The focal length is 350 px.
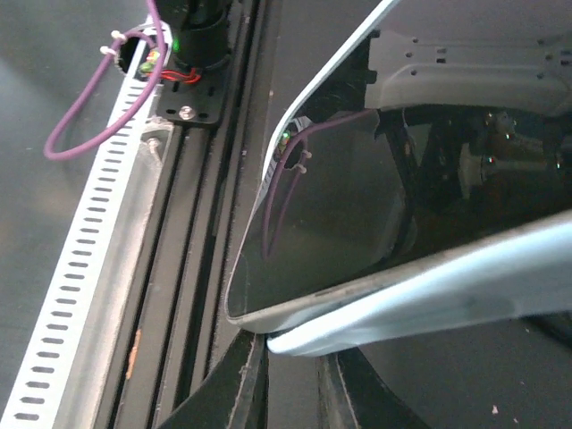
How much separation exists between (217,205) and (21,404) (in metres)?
0.228

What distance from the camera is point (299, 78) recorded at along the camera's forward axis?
426 millimetres

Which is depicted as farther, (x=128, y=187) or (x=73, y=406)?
(x=128, y=187)

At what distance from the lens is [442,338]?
313mm

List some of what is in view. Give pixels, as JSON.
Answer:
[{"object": "pale blue rubbery phone case", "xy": [429, 278]}, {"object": "glossy black-screened phone", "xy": [331, 215]}]

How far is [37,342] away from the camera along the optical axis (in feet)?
0.958

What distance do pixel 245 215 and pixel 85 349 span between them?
18.2 centimetres

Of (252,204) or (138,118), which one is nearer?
(252,204)

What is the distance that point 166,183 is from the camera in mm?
358

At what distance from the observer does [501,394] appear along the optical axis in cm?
29.7

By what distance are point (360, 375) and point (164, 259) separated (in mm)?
293

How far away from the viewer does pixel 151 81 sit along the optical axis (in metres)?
0.290

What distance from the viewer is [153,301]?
31.2cm

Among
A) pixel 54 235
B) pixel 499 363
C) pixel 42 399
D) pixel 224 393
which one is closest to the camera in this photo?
pixel 224 393

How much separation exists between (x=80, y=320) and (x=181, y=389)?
0.351 feet

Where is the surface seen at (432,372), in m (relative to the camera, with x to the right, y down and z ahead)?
(0.130, 0.136, 0.301)

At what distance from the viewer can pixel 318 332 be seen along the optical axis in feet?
0.215

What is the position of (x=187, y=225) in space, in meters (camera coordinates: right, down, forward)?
(-0.093, 0.010, 0.342)
